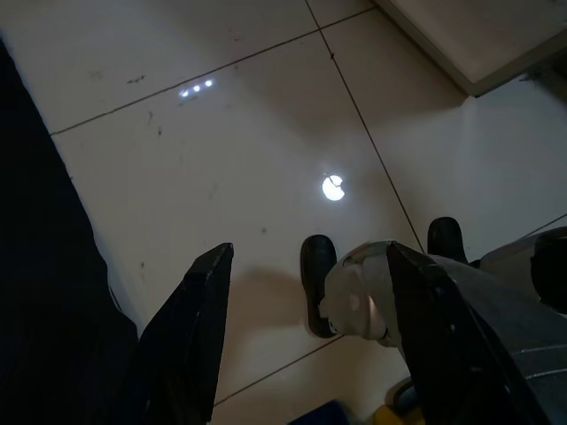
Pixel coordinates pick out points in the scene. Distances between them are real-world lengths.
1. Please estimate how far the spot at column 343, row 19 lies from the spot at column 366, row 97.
17.6 cm.
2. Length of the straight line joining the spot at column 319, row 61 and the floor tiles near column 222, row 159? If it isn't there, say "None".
28.6 cm.
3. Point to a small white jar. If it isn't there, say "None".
None
